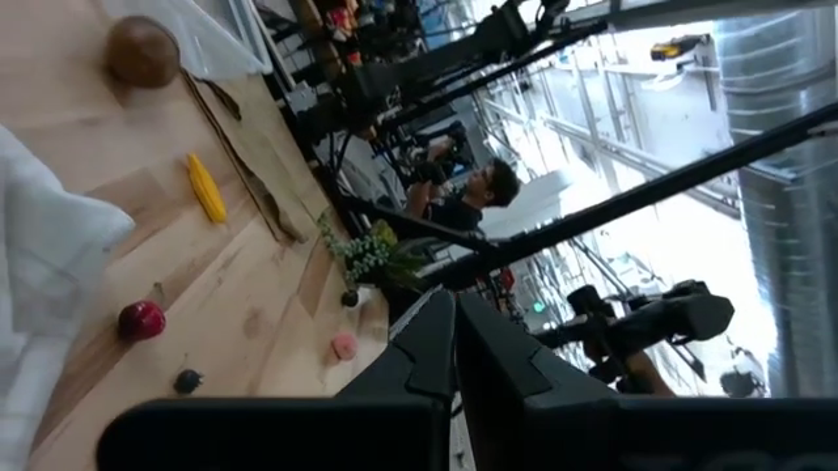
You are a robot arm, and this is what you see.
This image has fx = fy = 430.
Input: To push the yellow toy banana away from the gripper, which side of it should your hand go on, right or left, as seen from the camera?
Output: right
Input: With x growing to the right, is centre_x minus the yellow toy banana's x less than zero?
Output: no
